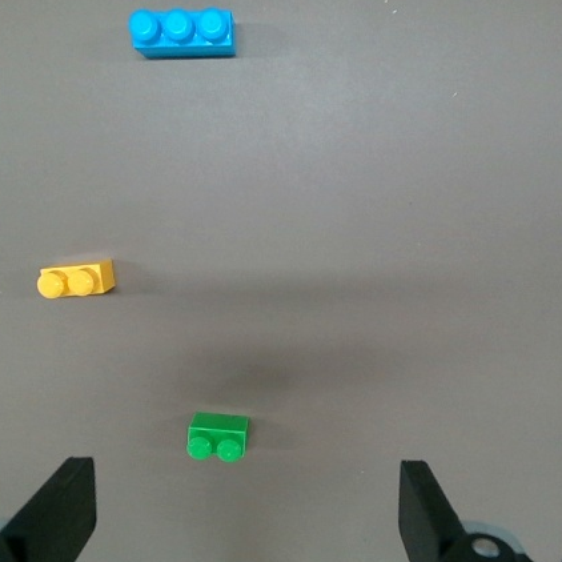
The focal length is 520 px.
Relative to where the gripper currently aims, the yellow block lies eighteen centimetres left and three centimetres up.
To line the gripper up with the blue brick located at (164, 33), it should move ten centimetres left and twenty-six centimetres up.
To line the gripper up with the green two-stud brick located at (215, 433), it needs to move six centimetres left.
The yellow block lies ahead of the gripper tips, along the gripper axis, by thirty-six centimetres.
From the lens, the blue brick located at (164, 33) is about forty-eight centimetres away.
